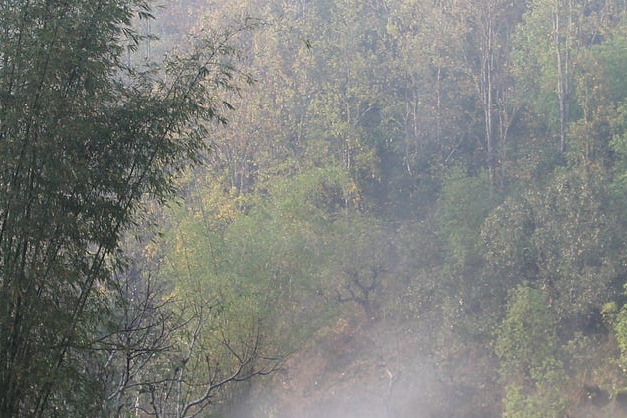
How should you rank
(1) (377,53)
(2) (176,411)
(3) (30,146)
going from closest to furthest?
1. (3) (30,146)
2. (2) (176,411)
3. (1) (377,53)

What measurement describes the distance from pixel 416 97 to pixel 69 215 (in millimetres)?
52663

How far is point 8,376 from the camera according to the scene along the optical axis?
51.3ft

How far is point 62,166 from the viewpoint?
52.1 ft

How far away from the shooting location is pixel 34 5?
1609 centimetres

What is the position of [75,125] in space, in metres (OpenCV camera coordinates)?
(-3.29, -1.15, 15.79)

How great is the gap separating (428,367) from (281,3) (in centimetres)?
2870

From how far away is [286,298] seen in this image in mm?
46721

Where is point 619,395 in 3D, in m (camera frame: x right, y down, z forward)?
(12.18, 7.43, 44.32)

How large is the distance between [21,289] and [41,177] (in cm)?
157

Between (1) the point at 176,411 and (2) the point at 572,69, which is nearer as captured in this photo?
(1) the point at 176,411

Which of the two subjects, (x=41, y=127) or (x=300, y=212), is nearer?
(x=41, y=127)

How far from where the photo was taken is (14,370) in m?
15.5

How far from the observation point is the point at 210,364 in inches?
1205

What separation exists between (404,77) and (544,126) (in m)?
10.2

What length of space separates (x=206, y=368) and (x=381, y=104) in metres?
34.1

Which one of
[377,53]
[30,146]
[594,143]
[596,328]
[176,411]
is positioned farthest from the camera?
[377,53]

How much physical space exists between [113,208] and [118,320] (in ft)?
23.9

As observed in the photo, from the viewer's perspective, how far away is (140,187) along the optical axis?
17248 millimetres

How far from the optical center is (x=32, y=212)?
15.8 m

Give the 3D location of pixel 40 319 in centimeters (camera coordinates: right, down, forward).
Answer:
(-376, 153, 1574)

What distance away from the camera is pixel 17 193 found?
15.7 m

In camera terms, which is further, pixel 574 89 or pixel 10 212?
pixel 574 89
